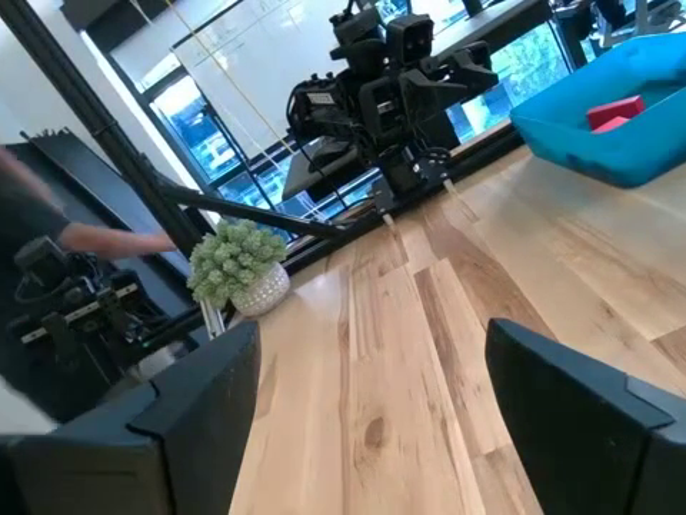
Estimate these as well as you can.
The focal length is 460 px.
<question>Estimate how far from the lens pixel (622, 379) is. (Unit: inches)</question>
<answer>2.9 inches</answer>
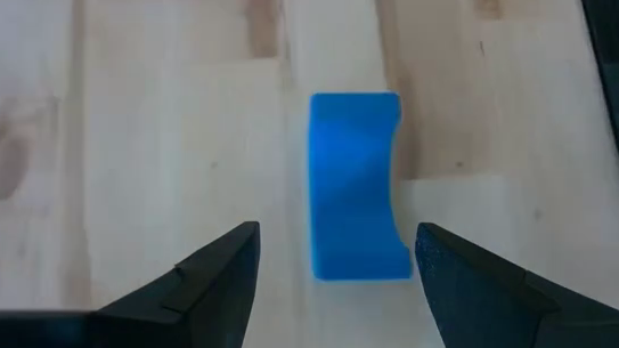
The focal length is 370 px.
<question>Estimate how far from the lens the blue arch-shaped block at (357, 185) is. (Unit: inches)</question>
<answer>5.1 inches</answer>
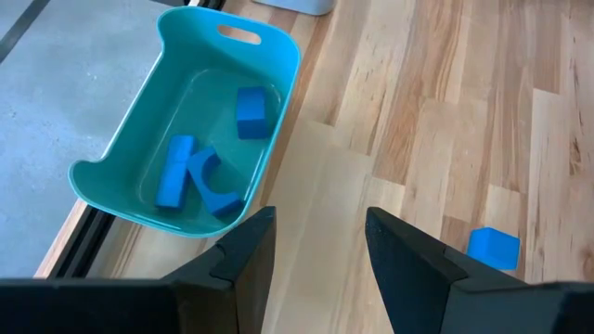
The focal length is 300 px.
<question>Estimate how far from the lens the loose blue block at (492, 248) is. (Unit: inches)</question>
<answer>10.7 inches</answer>
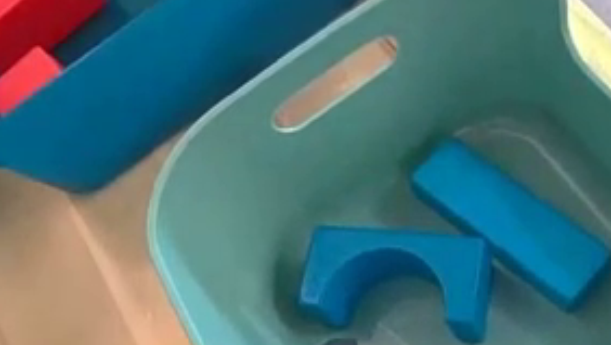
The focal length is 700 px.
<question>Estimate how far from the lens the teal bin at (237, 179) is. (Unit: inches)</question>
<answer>9.5 inches</answer>
